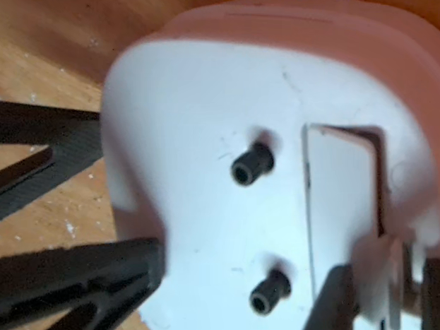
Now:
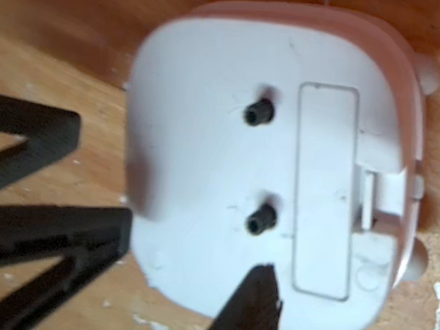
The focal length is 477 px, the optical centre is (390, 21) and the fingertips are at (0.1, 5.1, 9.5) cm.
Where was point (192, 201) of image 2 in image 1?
[191, 262]
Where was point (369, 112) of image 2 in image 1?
[395, 164]
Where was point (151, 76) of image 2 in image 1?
[122, 111]
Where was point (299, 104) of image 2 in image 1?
[305, 152]
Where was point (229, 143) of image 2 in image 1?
[224, 195]
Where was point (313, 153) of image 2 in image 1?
[326, 213]
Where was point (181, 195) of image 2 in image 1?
[177, 254]
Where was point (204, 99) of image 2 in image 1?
[188, 142]
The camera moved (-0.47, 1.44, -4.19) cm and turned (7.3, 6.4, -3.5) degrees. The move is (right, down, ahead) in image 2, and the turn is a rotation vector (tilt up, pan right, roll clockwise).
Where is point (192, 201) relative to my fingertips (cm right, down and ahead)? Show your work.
In image 1: (191, 262)
Lens distortion: small
With the camera's turn undone = (191, 262) rotated by (-7.3, -6.4, 3.5) degrees = (87, 345)
Disparity in y = 345 - 201 = 144 px
Pixels from centre = 345 - 21 = 324 px
Depth = (focal length * move down - pixels from centre * move ahead) / disparity = (477 * 1.44 - 324 * (-4.19)) / 144 = (686.88 - (-1357.56)) / 144 = 2044.44 / 144 = 14.2 cm
Right of the camera ~ -5.9 cm
Down from the camera ~ 5.0 cm
From the fingertips = (right, down, depth) - fingertips = (-5.9, 5.0, 14.2) - (0.1, 5.1, 9.5) = (-6.0, -0.1, 4.7) cm
Would the fingertips close on that exact spot? no
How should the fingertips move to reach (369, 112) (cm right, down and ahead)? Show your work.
In image 1: (395, 164)
Lens distortion: small
With the camera's turn undone = (395, 164) rotated by (-7.3, -6.4, 3.5) degrees = (329, 233)
Disparity in y = 233 - 112 = 121 px
Pixels from centre = 233 - 21 = 212 px
Depth = (focal length * move down - pixels from centre * move ahead) / disparity = (477 * 1.44 - 212 * (-4.19)) / 121 = (686.88 - (-888.28)) / 121 = 1575.16 / 121 = 13.0 cm
Right of the camera ~ -0.6 cm
Down from the camera ~ 2.3 cm
From the fingertips = (right, down, depth) - fingertips = (-0.6, 2.3, 13.0) - (0.1, 5.1, 9.5) = (-0.7, -2.8, 3.5) cm
Would the fingertips close on that exact spot? no
